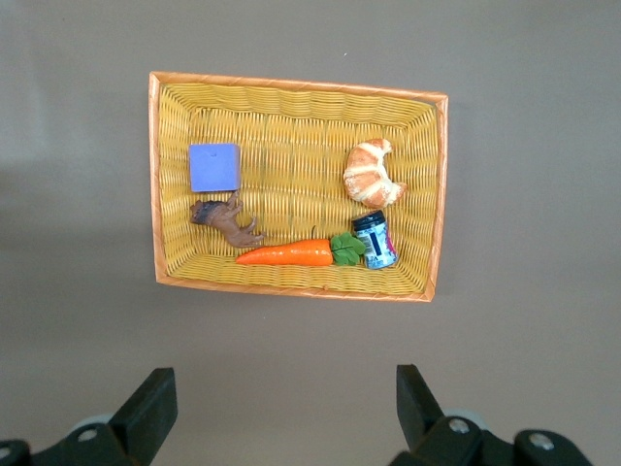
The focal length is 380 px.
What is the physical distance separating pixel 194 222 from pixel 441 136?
0.365 meters

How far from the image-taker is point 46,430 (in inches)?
23.93

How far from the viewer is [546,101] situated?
0.549 metres

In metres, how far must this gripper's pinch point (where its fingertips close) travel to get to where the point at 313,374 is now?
0.467

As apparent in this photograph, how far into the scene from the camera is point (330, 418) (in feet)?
2.001

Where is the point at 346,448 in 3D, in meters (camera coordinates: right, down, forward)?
(0.056, 0.353, 0.617)

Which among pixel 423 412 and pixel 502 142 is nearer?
pixel 423 412

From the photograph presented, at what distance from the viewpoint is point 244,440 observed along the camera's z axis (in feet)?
2.011

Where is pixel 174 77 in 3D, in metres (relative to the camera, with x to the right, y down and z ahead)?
(-0.174, -0.198, 0.469)

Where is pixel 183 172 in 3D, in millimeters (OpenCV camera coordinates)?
(-185, -90, 539)

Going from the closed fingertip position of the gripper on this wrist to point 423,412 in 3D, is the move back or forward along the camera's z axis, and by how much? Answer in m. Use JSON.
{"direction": "back", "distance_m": 0.050}

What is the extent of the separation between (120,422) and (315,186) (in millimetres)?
471

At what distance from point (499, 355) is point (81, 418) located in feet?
2.242

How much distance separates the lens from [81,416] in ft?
1.985

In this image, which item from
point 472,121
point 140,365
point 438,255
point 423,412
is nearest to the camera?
point 423,412

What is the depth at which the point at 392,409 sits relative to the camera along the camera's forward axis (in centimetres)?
60.9

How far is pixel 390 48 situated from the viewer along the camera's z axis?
1.768 ft

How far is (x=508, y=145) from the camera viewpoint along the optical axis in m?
0.558

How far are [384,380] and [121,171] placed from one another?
521mm

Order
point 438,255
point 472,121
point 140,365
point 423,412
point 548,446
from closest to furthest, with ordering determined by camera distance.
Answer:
point 548,446 < point 423,412 < point 438,255 < point 472,121 < point 140,365

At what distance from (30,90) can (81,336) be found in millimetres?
377

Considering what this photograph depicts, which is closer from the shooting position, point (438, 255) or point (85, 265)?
point (438, 255)

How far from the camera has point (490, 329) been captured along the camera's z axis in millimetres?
595

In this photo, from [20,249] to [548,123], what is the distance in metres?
0.822

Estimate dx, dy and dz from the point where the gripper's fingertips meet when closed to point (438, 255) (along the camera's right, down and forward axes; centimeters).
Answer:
(18.4, -3.0, 35.5)

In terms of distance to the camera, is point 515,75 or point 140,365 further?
point 140,365

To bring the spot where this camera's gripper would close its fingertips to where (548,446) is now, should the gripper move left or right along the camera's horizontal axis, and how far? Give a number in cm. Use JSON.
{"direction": "right", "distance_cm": 6.9}
